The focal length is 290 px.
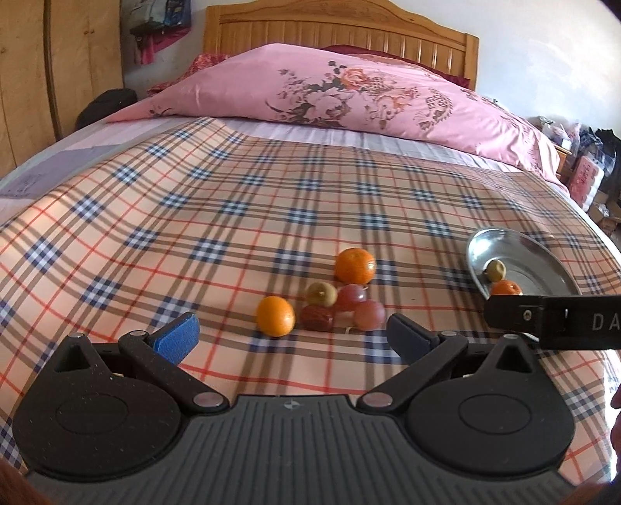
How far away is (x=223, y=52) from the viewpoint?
5.529ft

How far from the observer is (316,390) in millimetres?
200

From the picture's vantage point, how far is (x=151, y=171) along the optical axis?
434 mm

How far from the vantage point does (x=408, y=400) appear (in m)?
0.06

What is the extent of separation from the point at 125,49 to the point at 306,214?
245.3 centimetres

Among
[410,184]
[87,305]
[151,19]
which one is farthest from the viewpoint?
[151,19]

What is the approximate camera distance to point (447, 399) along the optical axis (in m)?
0.05

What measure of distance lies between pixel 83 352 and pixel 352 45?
6.825 ft

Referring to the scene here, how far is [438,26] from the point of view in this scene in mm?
1380

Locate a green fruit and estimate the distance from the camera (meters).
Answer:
(321, 293), 0.261 meters

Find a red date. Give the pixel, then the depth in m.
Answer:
[316,317], 0.249 m

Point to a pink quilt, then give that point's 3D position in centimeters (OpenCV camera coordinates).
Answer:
(349, 93), at (15.6, -44.0, 74.8)

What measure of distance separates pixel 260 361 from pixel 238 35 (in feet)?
6.98

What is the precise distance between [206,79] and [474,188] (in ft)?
2.58

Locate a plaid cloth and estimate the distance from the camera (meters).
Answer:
[163,218], 0.381 meters

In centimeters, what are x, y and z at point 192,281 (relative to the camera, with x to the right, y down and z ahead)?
(-11.0, 3.8, 29.4)

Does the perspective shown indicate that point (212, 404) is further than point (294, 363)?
No

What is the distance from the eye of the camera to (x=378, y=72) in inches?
31.37

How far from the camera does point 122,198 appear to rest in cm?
36.6

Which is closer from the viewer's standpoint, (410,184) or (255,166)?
(410,184)

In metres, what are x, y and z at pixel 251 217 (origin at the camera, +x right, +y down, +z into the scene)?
(-0.062, -0.039, 0.395)
